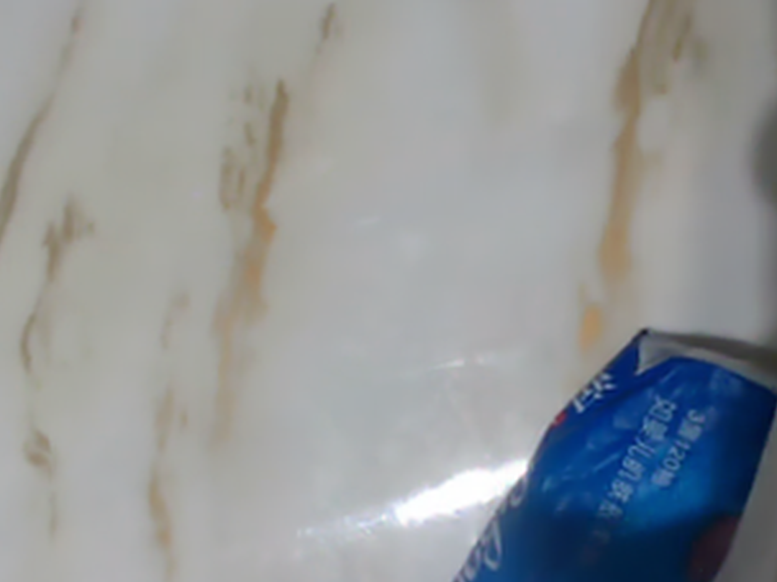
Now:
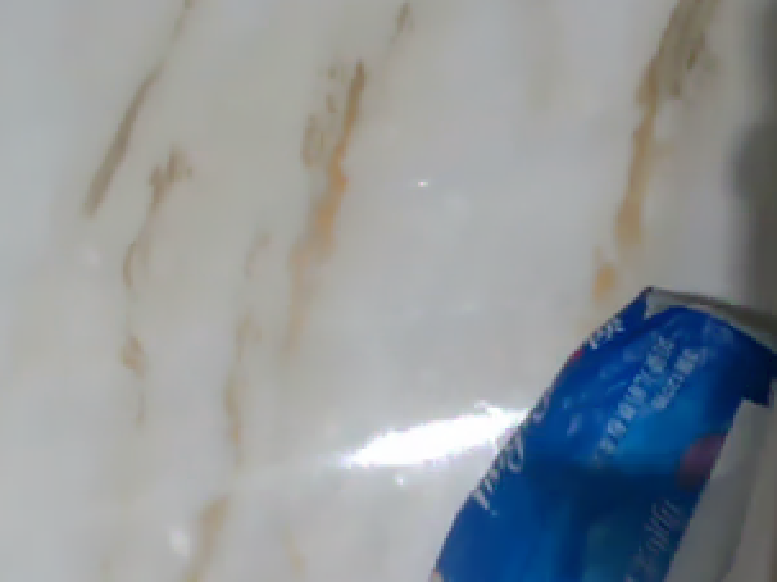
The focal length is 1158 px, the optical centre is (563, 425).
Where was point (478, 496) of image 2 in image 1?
out of view
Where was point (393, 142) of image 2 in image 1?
[326, 175]
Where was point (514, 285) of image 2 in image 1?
[482, 337]
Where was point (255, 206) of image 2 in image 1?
[168, 264]
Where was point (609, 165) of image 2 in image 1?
[586, 184]
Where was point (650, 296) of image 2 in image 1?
[644, 341]
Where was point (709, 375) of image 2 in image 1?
[719, 440]
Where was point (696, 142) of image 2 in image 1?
[690, 148]
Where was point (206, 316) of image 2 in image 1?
[120, 398]
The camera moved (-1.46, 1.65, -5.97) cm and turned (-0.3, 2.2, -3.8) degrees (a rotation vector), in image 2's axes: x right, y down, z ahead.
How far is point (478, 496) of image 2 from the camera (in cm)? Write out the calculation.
Match in image 1: out of view, so can't triangulate
Estimated depth: about 33.3 cm
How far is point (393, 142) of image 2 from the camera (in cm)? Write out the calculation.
Match in image 1: (326, 175)
Lens distortion: small
With the camera's turn undone = (326, 175) rotated by (0.3, -2.2, 3.8) degrees = (297, 150)
Disparity in x = 297 - 393 = -96 px
Pixels from centre = 297 - 563 = -266 px
Depth = (focal length * move right - pixels from centre * move ahead) / disparity = (1158 * (-1.46) - (-266) * (-5.97)) / (-96) = (-1690.68 - 1588.02) / (-96) = -3278.7 / (-96) = 34.2 cm
